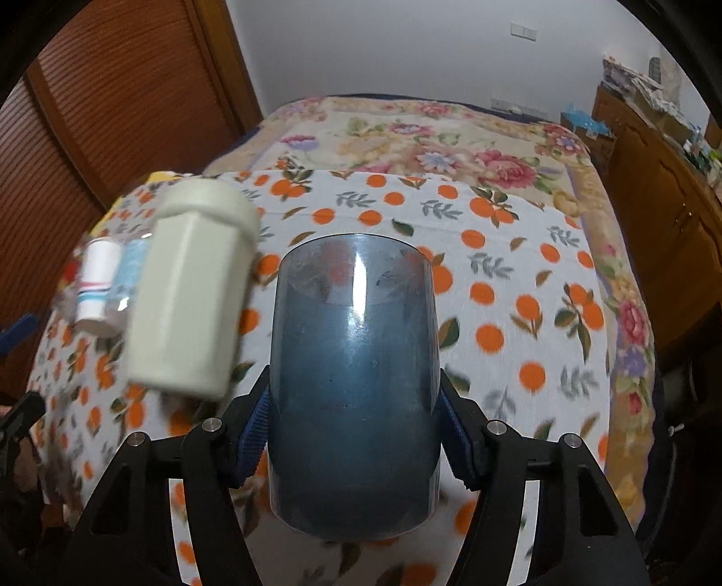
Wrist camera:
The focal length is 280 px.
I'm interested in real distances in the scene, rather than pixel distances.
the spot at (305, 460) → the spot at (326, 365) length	1.2 inches
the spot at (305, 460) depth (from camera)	2.9 inches
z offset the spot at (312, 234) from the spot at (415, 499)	6.5 inches
